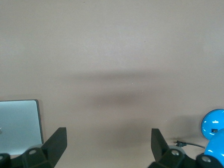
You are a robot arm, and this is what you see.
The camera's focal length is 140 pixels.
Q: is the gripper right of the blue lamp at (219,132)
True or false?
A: False.
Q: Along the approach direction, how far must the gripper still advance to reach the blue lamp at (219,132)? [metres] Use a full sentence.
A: The remaining forward travel before the fingers are even with the blue lamp at (219,132) is 0.188 metres.
